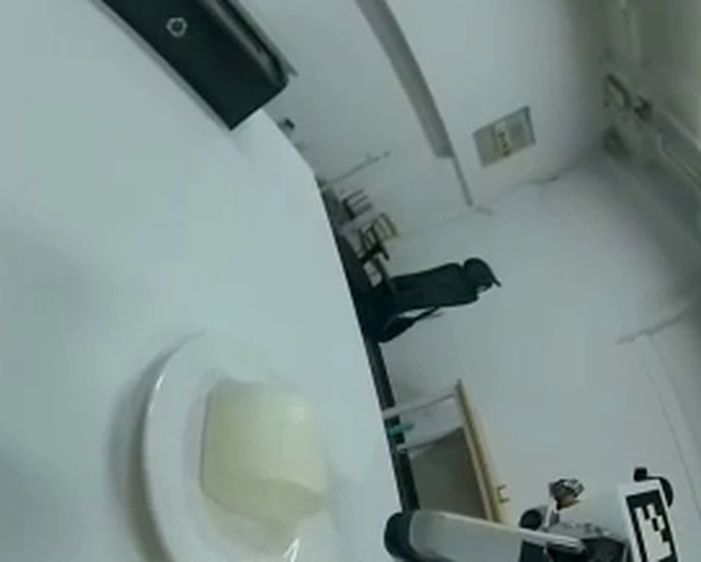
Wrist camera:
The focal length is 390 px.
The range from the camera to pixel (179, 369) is 15 centimeters.
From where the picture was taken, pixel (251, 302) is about 27 centimeters away.
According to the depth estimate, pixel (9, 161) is 13 centimeters from the camera.
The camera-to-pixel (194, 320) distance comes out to 20 centimeters.
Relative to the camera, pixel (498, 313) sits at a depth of 349 centimeters.
